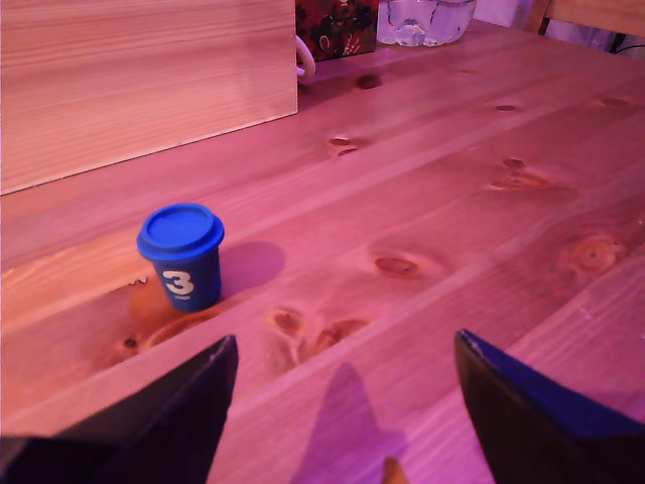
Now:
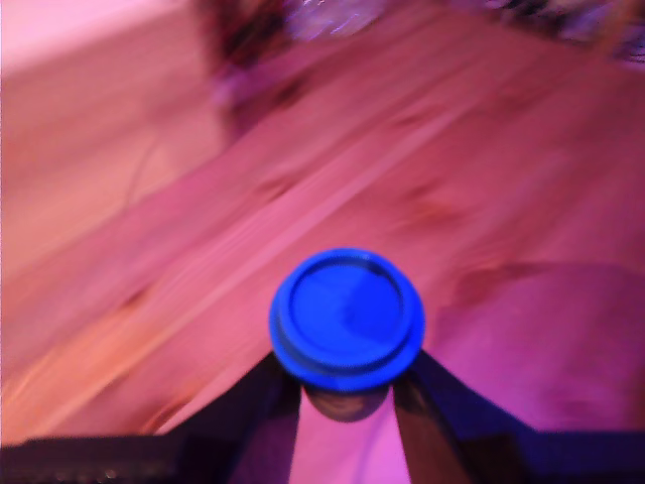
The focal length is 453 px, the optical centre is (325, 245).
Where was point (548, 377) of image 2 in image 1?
out of view
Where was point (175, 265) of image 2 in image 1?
[224, 193]
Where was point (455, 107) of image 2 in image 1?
[552, 103]
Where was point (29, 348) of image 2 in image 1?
[47, 242]
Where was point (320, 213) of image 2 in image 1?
[394, 170]
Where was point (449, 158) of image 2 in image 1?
[548, 141]
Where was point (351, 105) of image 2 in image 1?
[435, 92]
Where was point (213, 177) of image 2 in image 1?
[280, 130]
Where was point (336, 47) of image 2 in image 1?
[423, 52]
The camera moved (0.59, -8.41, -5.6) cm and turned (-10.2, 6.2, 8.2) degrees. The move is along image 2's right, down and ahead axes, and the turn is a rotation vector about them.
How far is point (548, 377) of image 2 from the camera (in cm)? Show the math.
Same point in image 1: out of view, so can't triangulate
Estimated depth ≈ 26.5 cm
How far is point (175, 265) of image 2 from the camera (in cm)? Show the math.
Same point in image 1: (224, 193)
Lens distortion: small
Without the rotation = (224, 193) rotated by (10.2, -6.2, -8.2) degrees = (154, 126)
Disparity in y = 126 - 265 = -139 px
Pixels from centre = 126 - 245 = -119 px
Depth = (focal length × move down - pixels from centre × move ahead) / disparity = (453 × (-8.41) - (-119) × (-5.6)) / (-139) = (-3809.73 - 666.4) / (-139) = -4476.13 / (-139) = 32.2 cm
